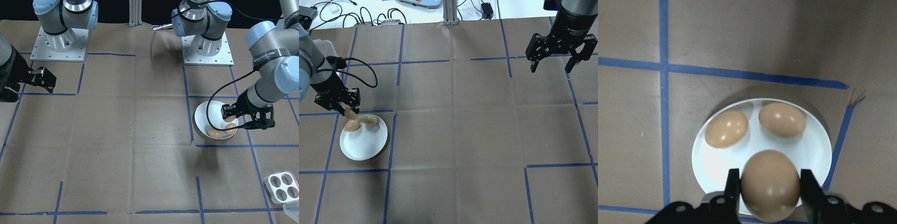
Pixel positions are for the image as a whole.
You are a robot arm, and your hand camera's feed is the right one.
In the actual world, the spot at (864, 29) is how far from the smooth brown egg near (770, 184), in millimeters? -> approximately 214 millimeters
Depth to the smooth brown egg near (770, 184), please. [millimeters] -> approximately 137 millimeters
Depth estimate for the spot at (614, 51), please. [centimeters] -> approximately 25.5 centimeters
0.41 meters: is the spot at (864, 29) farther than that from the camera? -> no
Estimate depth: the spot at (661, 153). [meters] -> approximately 0.305 meters
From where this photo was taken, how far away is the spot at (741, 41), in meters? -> approximately 0.251 meters
